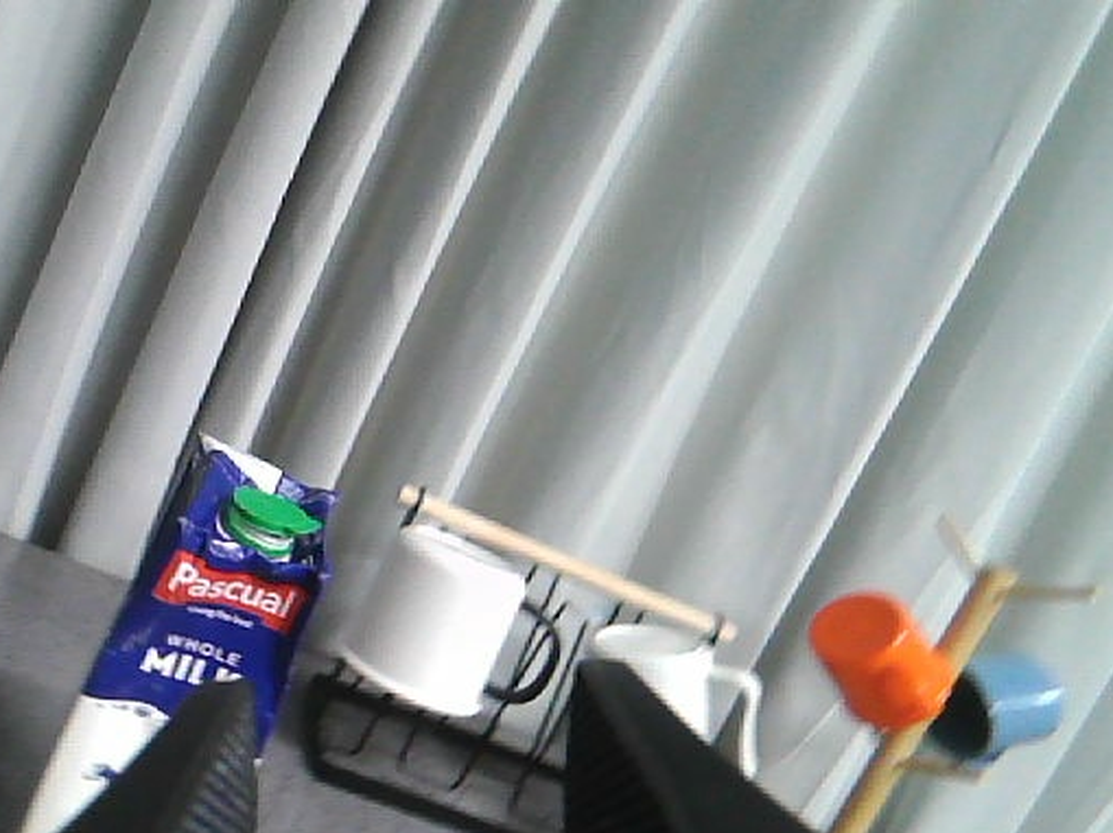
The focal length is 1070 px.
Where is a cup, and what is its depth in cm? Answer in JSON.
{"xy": [895, 678], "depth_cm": 71.8}
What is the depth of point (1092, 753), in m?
0.941
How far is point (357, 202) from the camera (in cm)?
79.1
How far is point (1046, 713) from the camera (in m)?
0.739
